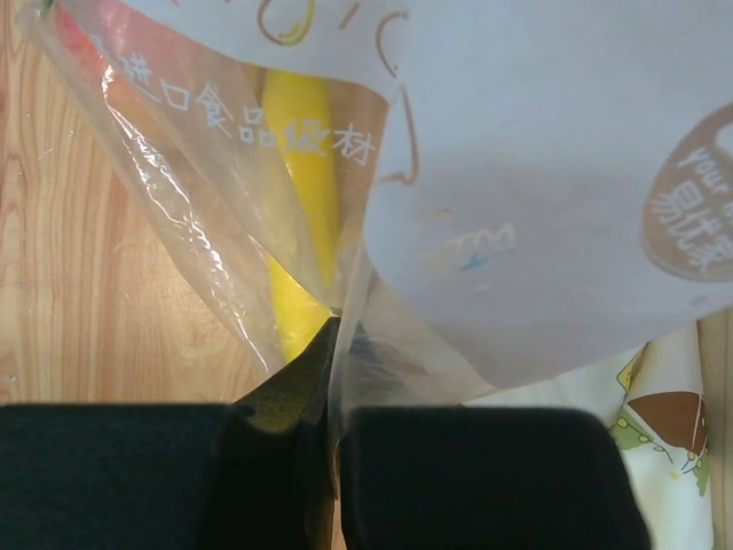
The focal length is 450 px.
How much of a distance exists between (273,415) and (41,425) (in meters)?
0.043

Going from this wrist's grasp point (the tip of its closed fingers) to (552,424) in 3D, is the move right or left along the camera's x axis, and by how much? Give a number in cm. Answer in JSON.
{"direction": "right", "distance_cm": 2.0}

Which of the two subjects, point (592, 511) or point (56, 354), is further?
point (56, 354)

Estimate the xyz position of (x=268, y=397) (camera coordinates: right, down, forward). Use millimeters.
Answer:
(-18, 23, 83)

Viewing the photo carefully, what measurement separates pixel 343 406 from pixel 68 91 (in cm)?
22.2

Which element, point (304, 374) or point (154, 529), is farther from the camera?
point (304, 374)

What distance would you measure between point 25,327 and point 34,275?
1.09 inches

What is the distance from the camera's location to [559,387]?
0.715 feet

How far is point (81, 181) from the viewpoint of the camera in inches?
8.63

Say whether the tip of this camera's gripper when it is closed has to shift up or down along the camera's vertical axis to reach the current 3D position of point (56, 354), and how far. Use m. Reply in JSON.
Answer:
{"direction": "down", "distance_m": 0.024}

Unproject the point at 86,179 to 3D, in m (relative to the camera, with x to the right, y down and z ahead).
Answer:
(-0.138, -0.046, 0.219)

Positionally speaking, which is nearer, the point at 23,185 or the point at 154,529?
the point at 154,529

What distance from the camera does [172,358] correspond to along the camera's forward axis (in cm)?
23.4

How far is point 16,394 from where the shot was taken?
0.761 ft

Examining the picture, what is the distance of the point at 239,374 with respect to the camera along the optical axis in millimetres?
238

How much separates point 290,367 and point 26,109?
211 mm

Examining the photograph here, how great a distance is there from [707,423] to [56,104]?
13.92 inches

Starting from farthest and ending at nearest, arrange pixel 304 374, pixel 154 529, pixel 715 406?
pixel 715 406
pixel 304 374
pixel 154 529

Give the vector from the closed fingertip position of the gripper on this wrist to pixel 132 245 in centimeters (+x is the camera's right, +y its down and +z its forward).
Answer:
(-11.1, -3.3, 7.6)

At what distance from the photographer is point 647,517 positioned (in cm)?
21.5

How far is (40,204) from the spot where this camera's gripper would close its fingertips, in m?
0.178

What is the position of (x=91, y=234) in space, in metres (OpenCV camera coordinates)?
(-0.137, -0.019, 0.223)

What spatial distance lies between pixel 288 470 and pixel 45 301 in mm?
236

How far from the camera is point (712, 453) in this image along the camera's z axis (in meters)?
0.215

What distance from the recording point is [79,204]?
221 millimetres

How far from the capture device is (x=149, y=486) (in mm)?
30

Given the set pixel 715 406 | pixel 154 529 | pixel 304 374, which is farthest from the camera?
pixel 715 406
